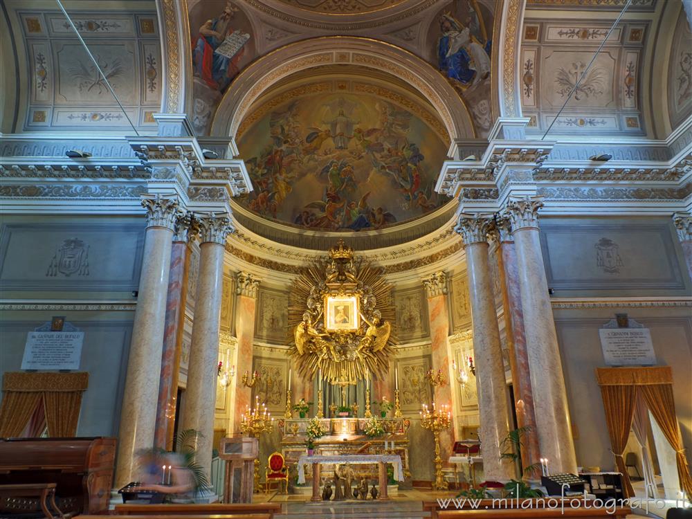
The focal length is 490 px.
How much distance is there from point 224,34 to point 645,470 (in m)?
13.7

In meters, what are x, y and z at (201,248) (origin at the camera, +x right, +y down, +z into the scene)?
(-3.29, -0.26, 11.26)

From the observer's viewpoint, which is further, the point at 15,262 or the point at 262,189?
the point at 262,189

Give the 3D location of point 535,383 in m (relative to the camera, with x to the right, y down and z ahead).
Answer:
(3.58, 2.35, 9.35)

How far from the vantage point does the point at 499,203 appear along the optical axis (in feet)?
37.1

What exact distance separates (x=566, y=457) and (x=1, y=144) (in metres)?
13.5

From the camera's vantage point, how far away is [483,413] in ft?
34.2

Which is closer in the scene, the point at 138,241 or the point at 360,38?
the point at 138,241

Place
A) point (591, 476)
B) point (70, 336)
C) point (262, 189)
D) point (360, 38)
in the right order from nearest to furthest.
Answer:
point (591, 476) < point (70, 336) < point (360, 38) < point (262, 189)

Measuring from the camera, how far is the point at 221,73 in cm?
1244

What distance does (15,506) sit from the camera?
6211 mm

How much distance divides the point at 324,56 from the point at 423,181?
5632mm

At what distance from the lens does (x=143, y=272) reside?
9781mm

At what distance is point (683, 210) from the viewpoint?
36.9ft

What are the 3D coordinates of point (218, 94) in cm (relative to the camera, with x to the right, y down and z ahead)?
(-322, -416, 1247)

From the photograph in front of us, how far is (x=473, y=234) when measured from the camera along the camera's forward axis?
11414mm

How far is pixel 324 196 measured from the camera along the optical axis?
720 inches

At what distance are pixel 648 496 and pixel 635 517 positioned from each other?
2.26m

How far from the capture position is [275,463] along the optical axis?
43.0 feet

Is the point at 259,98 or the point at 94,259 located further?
the point at 259,98

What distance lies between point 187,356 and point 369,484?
6145mm

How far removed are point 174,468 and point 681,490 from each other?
9341 millimetres

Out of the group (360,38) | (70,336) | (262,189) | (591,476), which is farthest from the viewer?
(262,189)
